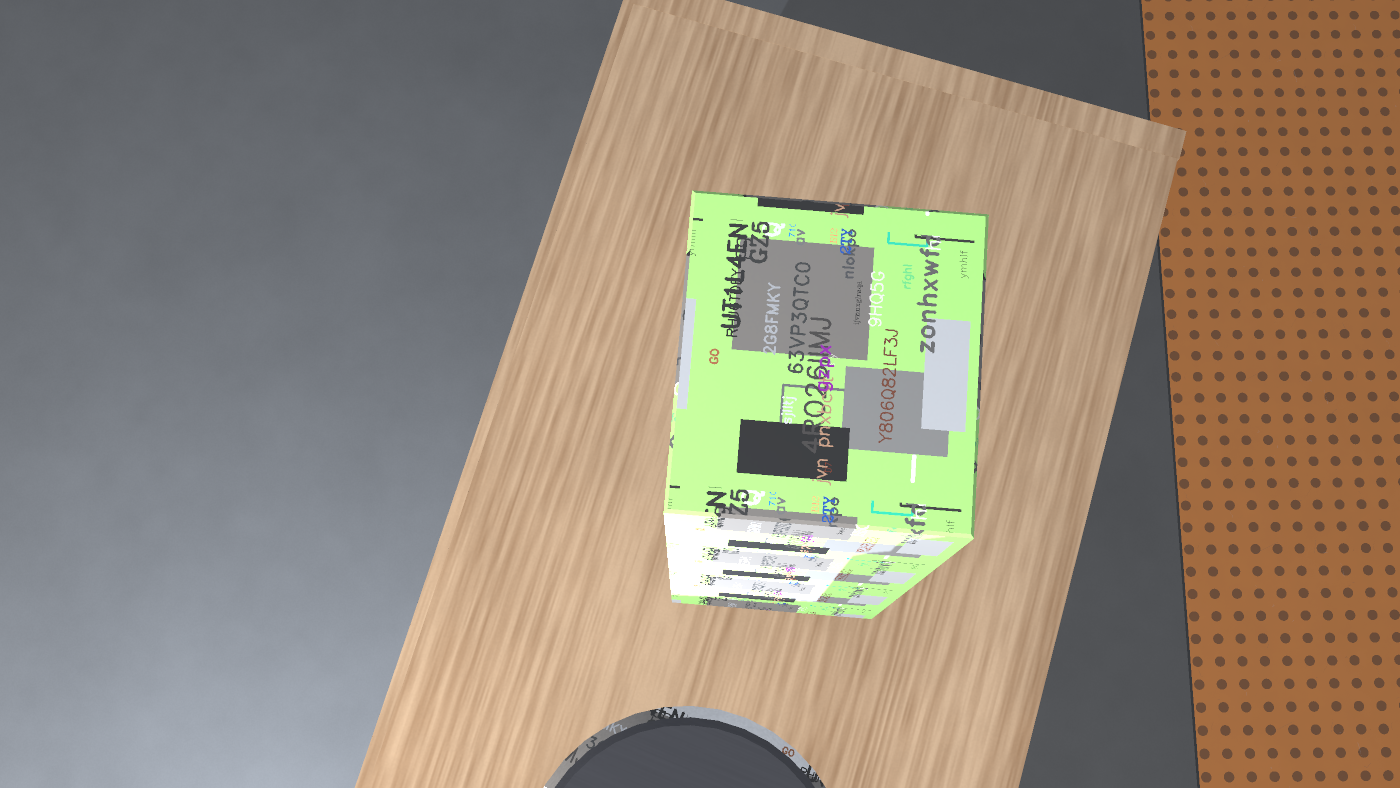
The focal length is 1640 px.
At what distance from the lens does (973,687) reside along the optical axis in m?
0.536

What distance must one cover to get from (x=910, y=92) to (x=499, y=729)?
26.2cm

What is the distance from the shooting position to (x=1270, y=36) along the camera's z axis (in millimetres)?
1930

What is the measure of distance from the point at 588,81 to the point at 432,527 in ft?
0.875

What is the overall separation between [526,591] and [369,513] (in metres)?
0.353

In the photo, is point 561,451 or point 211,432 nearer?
point 561,451

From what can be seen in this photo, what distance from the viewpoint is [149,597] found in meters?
0.864

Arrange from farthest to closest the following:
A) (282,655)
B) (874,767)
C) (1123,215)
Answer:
(282,655), (1123,215), (874,767)

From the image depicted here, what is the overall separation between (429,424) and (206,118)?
0.219 metres

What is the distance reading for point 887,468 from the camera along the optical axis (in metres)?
0.350

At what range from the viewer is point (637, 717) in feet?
1.395

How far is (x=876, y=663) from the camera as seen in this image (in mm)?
538

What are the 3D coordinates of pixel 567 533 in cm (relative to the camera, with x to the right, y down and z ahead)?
(-4.4, 4.6, 54.6)

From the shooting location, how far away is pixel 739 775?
0.404 m

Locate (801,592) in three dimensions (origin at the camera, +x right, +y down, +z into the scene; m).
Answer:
(0.030, 0.058, 0.479)

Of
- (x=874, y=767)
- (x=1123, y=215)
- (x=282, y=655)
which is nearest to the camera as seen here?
(x=874, y=767)

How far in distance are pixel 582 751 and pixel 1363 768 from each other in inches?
60.81

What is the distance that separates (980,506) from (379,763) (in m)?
0.215

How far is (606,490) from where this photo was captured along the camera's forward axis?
1.803 ft

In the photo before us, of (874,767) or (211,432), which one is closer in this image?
(874,767)

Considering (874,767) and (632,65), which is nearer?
(874,767)

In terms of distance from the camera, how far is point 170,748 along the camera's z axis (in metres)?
0.847

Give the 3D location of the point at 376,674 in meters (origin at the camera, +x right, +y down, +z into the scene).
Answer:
(-0.169, 0.146, 0.856)
